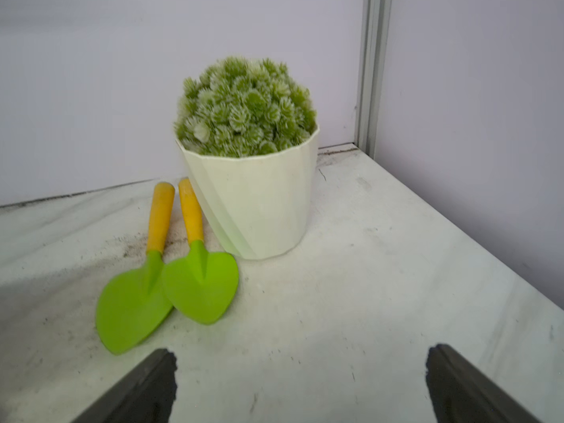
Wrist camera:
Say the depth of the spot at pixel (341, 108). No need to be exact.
~0.48 metres.
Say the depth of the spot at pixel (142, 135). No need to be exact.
~0.42 metres.
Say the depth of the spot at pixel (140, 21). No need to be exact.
~0.35 metres.
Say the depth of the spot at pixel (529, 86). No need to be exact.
~0.25 metres.
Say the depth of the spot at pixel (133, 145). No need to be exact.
~0.42 metres.
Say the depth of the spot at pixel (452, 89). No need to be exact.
~0.32 metres.
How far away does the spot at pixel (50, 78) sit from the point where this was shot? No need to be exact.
~0.36 metres.
